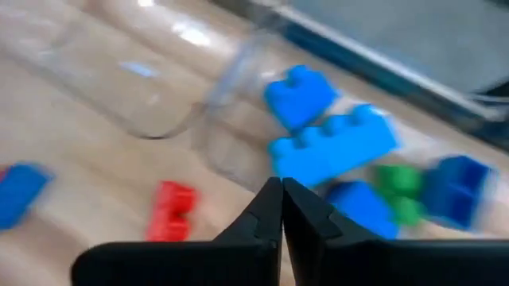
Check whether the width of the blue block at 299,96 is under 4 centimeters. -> No
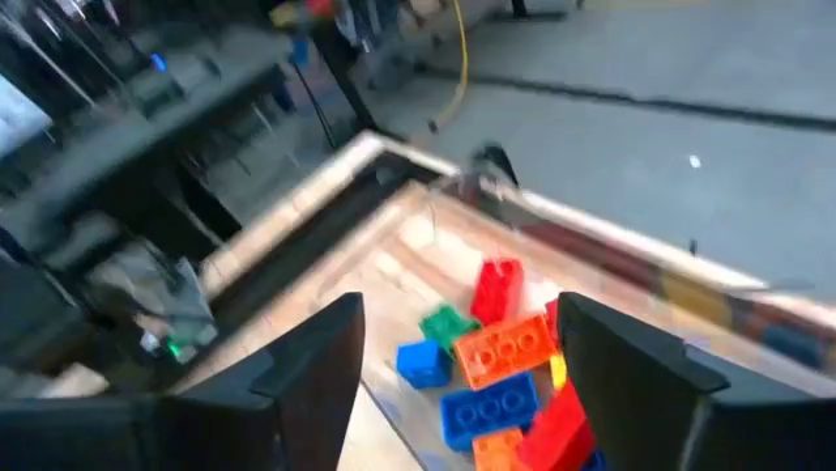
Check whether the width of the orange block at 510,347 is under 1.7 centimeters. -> No
